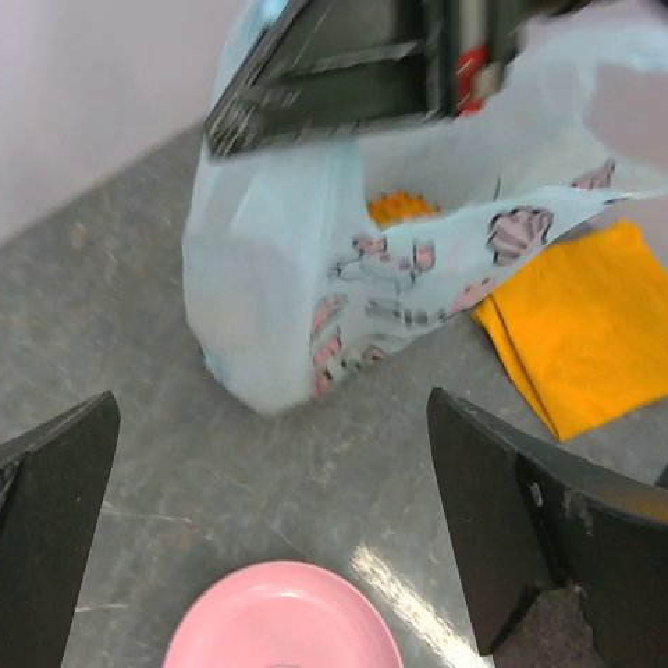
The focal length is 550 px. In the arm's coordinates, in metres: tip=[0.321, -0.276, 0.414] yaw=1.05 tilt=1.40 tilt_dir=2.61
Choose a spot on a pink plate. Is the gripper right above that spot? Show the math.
Pink plate: at (277, 613)
Spot straight below the gripper: (265, 570)
Gap right in the picture ≈ 0.011 m
Gap up in the picture ≈ -0.034 m
Picture right, in the arm's axes = (cos(yaw), sin(yaw)) = (cos(1.05), sin(1.05)) = (0.498, 0.867)
Picture up, in the arm's axes = (-sin(yaw), cos(yaw)) = (-0.867, 0.498)
Move = gap right * picture right + gap up * picture up = 0.011 * (0.498, 0.867) + (-0.034) * (-0.867, 0.498) = (0.035, -0.007) m
New position = tip + move = (0.321, -0.276) + (0.035, -0.007) = (0.356, -0.283) m
Length of the move = sqrt(0.035^2 + (-0.007)^2) = 0.036 m
Lined up (within 0.02 m)? 0.036 >= 0.02, so no
